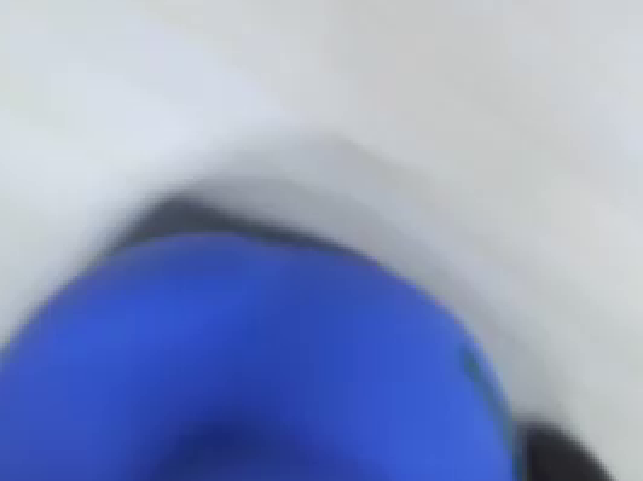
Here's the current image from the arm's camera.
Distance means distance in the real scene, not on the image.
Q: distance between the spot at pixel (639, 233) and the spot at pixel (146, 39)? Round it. 3in.
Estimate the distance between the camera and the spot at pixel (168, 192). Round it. 5in.
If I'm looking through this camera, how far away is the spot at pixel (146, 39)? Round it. 4in.
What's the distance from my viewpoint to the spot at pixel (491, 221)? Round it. 4in.
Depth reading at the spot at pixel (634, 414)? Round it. 4in.
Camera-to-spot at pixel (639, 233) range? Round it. 4in.
